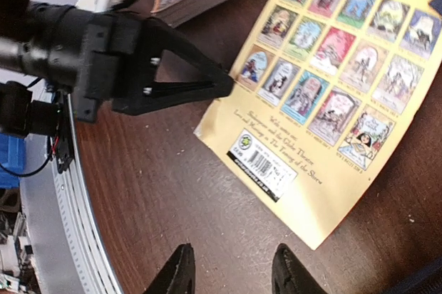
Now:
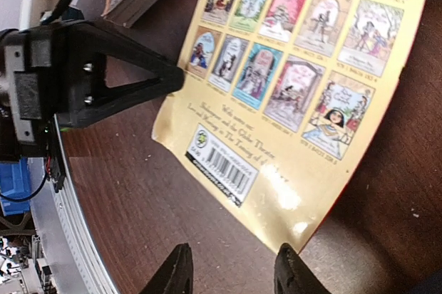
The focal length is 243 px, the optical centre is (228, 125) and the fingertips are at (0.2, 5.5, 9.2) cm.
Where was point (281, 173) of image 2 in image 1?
[317, 176]
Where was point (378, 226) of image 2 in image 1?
[382, 226]
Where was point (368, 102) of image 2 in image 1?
[389, 131]
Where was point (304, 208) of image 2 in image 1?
[332, 206]
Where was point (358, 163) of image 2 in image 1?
[377, 174]
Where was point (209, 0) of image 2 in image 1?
[266, 24]
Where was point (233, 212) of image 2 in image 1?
[269, 206]
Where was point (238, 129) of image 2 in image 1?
[283, 138]
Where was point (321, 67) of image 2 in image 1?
[358, 100]
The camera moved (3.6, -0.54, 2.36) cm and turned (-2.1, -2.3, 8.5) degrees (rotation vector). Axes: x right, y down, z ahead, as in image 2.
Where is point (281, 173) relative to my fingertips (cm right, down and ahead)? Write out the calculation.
In image 1: (317, 176)
Lens distortion: too large to triangulate
Depth ≈ 10.8 cm
Right of the camera = (x - centre x) * depth / focal length = (281 - 228) * 10.8 / 243 = 2.4 cm
Down from the camera = (y - centre y) * depth / focal length = (173 - 125) * 10.8 / 243 = 2.1 cm
From the fingertips = (right, down, depth) - fingertips = (2.4, 2.1, 10.8) - (0.2, 5.5, 9.2) = (2.2, -3.4, 1.6) cm
Between the fingers? no
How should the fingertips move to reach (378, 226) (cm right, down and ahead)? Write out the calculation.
In image 1: (382, 226)
Lens distortion: noticeable, but triangulation still works here
With the camera's turn undone = (382, 226) rotated by (2.1, 2.3, -8.5) degrees = (407, 194)
Shift in y = 194 - 226 = -32 px
Pixels from centre = 194 - 125 = 69 px
Depth = (focal length * move down - pixels from centre * move ahead) / shift = (243 * (-0.54) - 69 * 2.36) / (-32) = (-131.22 - 162.84) / (-32) = -294.06 / (-32) = 9.2 cm
Right of the camera ≈ 7.0 cm
Down from the camera ≈ 4.7 cm
From the fingertips = (right, down, depth) - fingertips = (7.0, 4.7, 9.2) - (0.2, 5.5, 9.2) = (6.8, -0.8, 0.0) cm
Between the fingers? no
